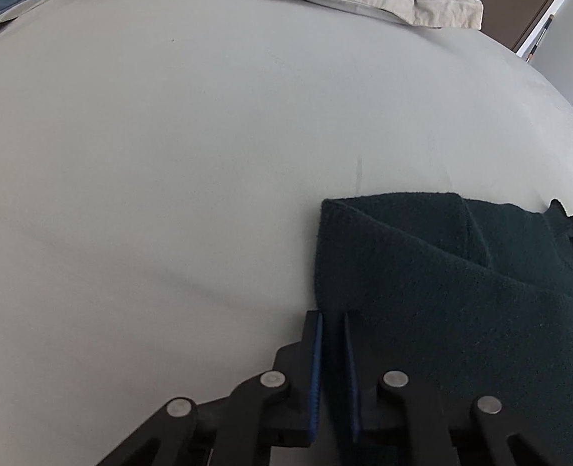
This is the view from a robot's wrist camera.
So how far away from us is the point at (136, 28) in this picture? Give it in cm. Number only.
23.0
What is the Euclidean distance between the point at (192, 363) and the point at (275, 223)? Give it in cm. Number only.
7.0
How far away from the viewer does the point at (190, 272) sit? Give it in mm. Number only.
118
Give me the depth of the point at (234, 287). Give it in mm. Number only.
118
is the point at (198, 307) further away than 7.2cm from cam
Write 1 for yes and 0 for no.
1
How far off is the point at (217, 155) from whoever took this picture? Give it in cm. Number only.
15.6
